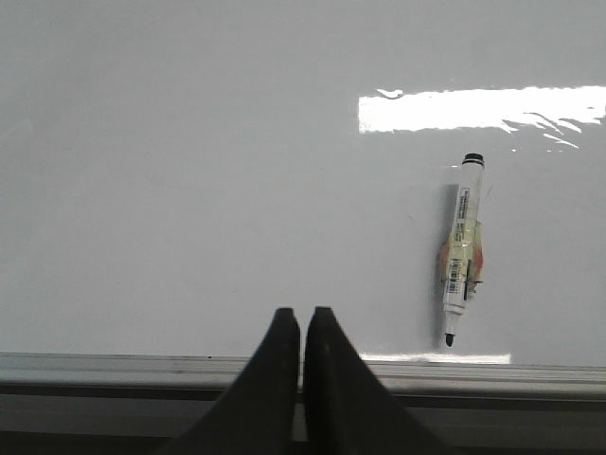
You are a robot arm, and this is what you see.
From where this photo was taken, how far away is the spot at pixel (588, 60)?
Somewhere near 39.8 cm.
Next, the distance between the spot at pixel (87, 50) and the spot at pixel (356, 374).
approx 40.8 cm
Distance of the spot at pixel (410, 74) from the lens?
Roughly 39.5 cm from the viewpoint.
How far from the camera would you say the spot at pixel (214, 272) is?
The depth is 33.7 cm.
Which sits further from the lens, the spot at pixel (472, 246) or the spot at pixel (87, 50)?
Probably the spot at pixel (87, 50).
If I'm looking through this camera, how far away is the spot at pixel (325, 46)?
40.4 cm or so.
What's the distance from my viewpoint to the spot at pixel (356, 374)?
Looks like 8.3 cm.
